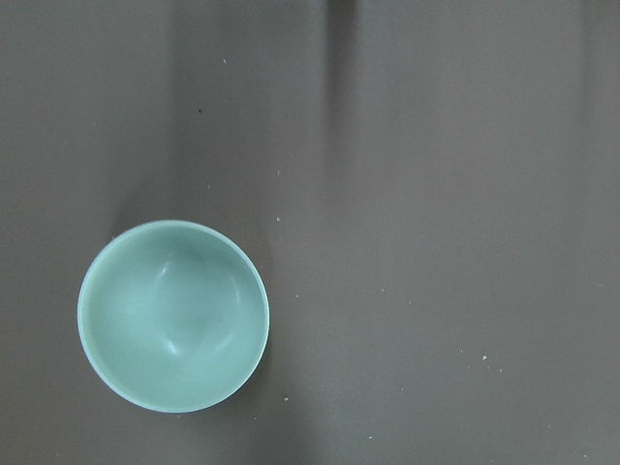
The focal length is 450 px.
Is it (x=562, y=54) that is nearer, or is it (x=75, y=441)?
(x=562, y=54)

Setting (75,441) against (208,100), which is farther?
(75,441)

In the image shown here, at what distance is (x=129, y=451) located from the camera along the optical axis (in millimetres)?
380

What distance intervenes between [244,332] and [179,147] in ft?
0.511

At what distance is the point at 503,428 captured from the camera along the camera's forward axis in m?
0.372

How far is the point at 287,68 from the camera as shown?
1.160ft

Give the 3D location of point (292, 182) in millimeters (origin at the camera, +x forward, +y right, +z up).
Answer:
(360, -15, 39)

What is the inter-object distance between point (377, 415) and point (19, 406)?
0.991ft

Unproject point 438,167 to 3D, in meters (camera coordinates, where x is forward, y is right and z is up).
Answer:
(0.357, 0.101, 0.051)

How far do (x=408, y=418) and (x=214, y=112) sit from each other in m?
0.297

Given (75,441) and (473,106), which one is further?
(75,441)

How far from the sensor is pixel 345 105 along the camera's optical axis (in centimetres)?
35.5

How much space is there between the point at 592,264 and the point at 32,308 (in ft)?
1.508

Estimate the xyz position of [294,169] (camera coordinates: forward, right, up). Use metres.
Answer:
(0.359, -0.013, 0.050)

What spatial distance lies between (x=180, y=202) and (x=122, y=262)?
0.066 meters

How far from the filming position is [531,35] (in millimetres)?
348

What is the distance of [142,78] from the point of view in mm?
356

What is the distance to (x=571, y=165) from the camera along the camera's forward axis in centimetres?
35.5

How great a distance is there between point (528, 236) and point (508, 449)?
17.9 cm

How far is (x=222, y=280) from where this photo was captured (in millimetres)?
361

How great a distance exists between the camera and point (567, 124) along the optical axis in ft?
1.156
